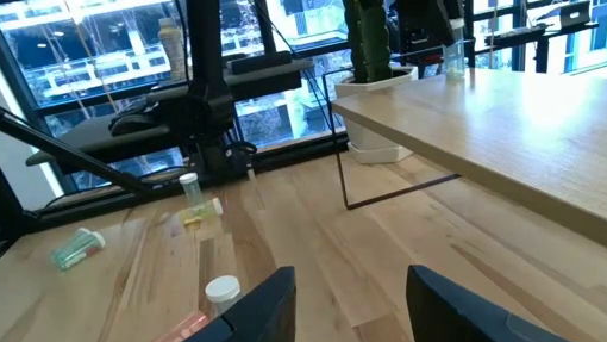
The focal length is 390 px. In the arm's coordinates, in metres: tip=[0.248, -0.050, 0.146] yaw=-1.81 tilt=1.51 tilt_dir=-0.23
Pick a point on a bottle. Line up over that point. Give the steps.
Bottle: pixel (224, 290)
Going straight down, the gripper lands: below the image
Error right in the image ≈ -0.105 m
Error up in the image ≈ 0.158 m
Image right, in the arm's axes = (cos(yaw), sin(yaw)) = (cos(-1.81), sin(-1.81)) = (-0.237, -0.972)
Image up, in the arm's axes = (-sin(yaw), cos(yaw)) = (0.972, -0.237)
Move = error right × image right + error up × image up = -0.105 × (-0.237, -0.972) + 0.158 × (0.972, -0.237) = (0.178, 0.065) m
Target = tip + move = (0.248, -0.050) + (0.178, 0.065) = (0.426, 0.015) m
Length of the move = √(0.178² + 0.065²) = 0.189 m
Lined up already (within 0.02 m)? 0.189 ≥ 0.02, so no
